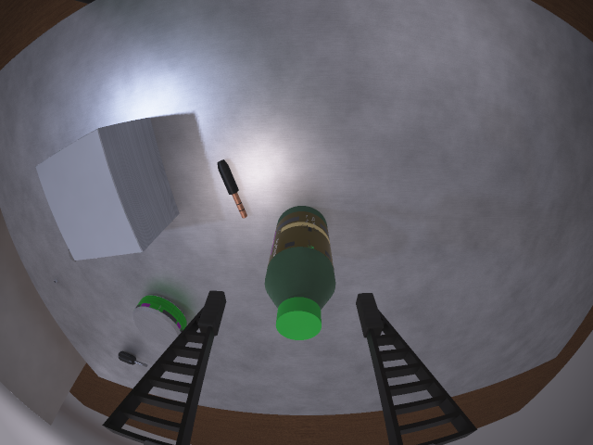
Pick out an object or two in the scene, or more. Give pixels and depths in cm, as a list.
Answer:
- plug [231,185]: 25.3 cm
- screwdriver [129,359]: 41.8 cm
- can [158,319]: 31.7 cm
- bottle [300,272]: 17.9 cm
- box [109,191]: 17.9 cm

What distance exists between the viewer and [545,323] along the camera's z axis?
0.374 meters

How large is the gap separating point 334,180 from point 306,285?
124 mm

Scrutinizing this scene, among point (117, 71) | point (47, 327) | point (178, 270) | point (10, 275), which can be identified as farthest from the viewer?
point (47, 327)

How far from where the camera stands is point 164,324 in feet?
1.054

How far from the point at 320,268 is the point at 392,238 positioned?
0.455 feet

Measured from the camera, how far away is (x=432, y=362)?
1.321 ft

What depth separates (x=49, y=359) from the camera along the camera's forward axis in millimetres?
431

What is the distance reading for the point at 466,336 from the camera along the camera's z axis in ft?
1.216

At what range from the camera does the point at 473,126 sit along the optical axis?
223 mm

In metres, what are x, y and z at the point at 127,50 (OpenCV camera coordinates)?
(-0.183, -0.186, 0.196)

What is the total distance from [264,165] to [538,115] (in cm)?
34.7

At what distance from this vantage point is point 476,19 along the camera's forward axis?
16.7 centimetres

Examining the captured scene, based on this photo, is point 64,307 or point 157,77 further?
point 64,307

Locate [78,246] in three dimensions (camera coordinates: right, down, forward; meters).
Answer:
(-0.232, 0.025, 0.207)

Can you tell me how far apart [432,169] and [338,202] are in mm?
109

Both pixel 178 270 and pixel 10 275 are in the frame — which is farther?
pixel 10 275

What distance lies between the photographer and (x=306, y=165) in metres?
0.253
